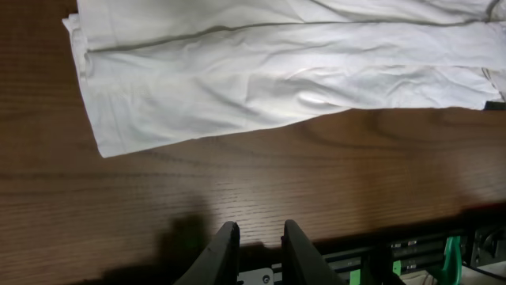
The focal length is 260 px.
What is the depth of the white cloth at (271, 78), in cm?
30.3
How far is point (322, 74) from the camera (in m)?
0.291
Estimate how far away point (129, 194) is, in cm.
28.6
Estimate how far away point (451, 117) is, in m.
0.347
